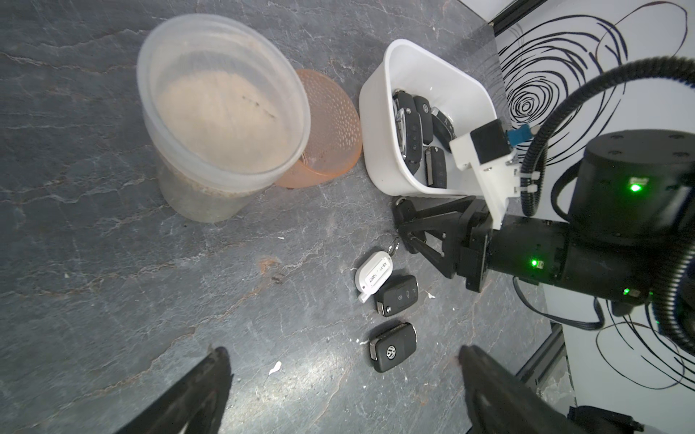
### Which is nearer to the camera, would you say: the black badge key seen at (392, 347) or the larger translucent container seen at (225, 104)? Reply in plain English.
In the depth comparison of the black badge key seen at (392, 347) and the larger translucent container seen at (225, 104), the closer one is the larger translucent container.

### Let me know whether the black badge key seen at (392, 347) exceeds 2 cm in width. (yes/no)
yes

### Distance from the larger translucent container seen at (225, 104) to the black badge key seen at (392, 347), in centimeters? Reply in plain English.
The distance from the black badge key seen at (392, 347) to the larger translucent container seen at (225, 104) is 26 cm.

